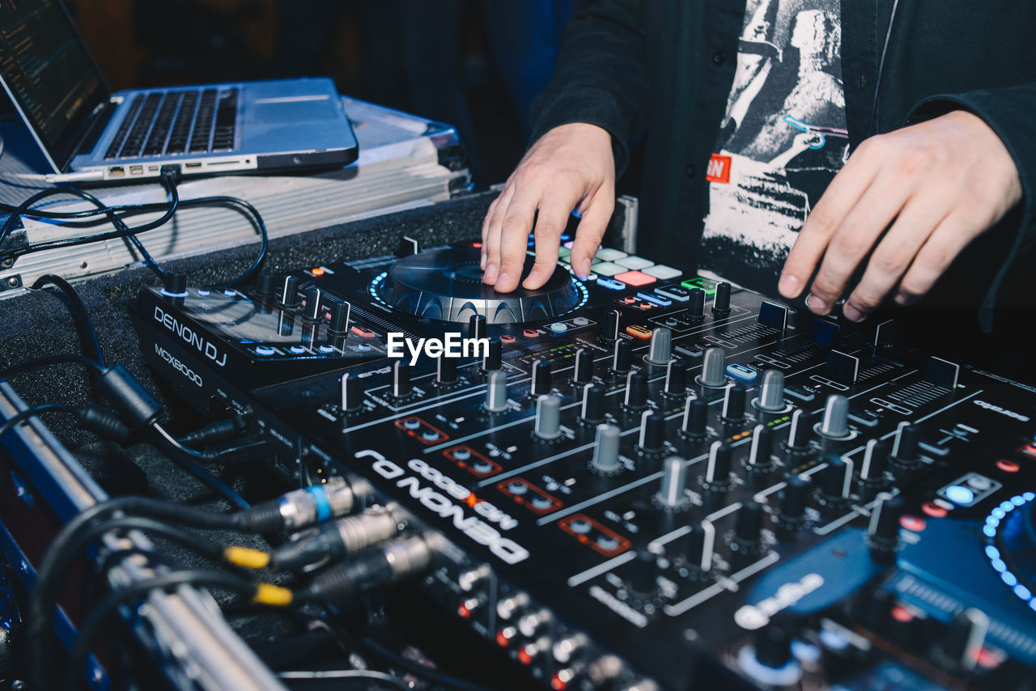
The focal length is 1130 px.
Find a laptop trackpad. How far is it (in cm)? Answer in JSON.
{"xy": [293, 110], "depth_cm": 156.6}
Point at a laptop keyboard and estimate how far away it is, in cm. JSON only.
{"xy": [177, 125], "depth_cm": 149.0}
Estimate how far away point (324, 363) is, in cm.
99.3
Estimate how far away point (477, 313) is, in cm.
108.9
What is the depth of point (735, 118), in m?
1.437
